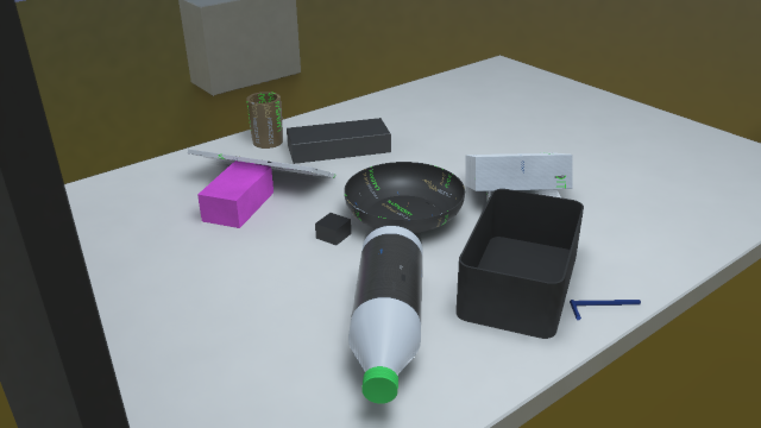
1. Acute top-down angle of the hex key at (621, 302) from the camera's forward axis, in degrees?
90
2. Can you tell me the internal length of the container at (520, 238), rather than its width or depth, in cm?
16.2
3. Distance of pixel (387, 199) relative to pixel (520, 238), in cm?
18.2
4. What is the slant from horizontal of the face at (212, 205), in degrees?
90
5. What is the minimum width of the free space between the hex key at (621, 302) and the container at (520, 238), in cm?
0.5
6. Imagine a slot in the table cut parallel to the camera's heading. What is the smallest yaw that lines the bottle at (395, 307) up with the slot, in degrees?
4
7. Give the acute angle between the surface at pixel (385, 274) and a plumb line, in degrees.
87
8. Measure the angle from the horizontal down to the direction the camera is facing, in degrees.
31
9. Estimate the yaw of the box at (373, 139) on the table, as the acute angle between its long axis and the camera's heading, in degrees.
77
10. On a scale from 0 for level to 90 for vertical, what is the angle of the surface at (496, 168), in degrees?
65
